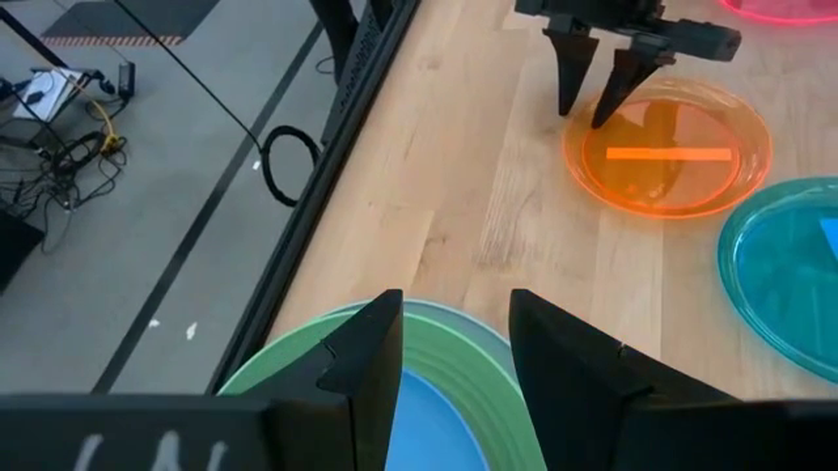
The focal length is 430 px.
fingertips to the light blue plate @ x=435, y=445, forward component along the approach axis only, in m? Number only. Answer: 0.098
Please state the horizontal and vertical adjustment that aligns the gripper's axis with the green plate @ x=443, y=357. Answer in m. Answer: 0.003 to the right, 0.117 down
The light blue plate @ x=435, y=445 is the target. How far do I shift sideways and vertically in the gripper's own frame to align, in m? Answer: 0.003 to the left, 0.146 down
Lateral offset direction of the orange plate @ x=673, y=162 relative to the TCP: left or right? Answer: right
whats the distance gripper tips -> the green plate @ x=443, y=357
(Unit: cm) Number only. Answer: 18.6
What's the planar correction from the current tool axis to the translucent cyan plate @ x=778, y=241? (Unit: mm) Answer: 247 to the right, 49 down
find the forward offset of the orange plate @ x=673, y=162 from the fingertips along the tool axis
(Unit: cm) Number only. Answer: 26.3
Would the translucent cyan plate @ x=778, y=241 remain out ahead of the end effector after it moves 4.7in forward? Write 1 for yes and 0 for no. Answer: 1
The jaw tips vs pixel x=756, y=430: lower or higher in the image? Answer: higher
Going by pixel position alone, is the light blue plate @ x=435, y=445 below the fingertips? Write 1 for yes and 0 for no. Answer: 1
